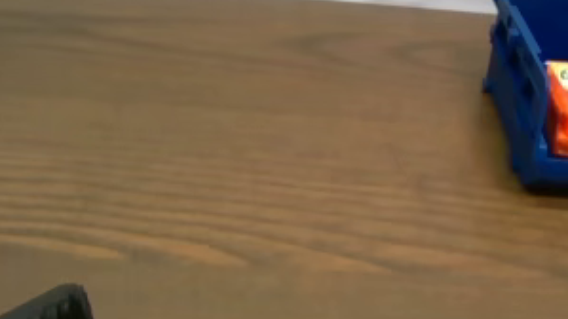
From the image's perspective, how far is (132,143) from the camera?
1.374 feet

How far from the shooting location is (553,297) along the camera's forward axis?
314mm

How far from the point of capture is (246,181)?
389 mm

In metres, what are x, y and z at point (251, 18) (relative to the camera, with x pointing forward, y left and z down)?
(0.572, 0.029, -0.131)

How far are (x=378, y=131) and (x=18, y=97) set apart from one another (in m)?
0.254

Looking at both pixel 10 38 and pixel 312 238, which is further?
pixel 10 38

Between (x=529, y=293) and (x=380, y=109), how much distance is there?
0.184 metres

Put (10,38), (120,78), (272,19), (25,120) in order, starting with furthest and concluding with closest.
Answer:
(272,19) → (10,38) → (120,78) → (25,120)

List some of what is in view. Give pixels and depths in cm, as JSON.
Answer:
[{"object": "tray", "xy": [515, 92], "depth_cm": 39.6}]

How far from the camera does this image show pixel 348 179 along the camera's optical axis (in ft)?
1.280

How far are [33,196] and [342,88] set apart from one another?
8.87 inches

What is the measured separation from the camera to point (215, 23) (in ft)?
1.846

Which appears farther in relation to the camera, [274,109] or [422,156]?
[274,109]

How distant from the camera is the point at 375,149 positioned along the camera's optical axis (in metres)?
0.416

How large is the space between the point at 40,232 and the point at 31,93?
0.479 feet

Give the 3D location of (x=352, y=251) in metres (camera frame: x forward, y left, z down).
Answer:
(0.342, -0.039, 0.050)

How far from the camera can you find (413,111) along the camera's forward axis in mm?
454

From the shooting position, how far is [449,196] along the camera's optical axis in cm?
37.6
